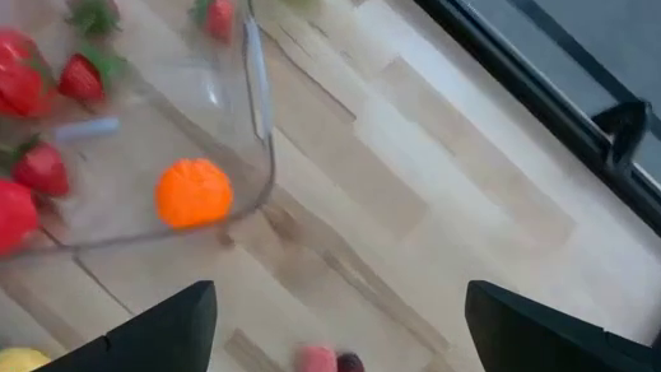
[request] If a tape measure were stretched from the small round orange fruit at pixel column 192, row 191 to the red tomato-like toy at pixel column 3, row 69, which way would it unroll in the image, right or left?
[A] right
[B] left
[reply] B
[request] If the items were listed from top to bottom as they appear in the image, would the small round orange fruit at pixel column 192, row 191 come before the red tomato-like toy?
[A] yes
[B] no
[reply] B
[request] After the small round orange fruit at pixel column 192, row 191 and the red tomato-like toy trade places, the red tomato-like toy ends up on which side of where it started in the image, left or right?
[A] right
[B] left
[reply] A
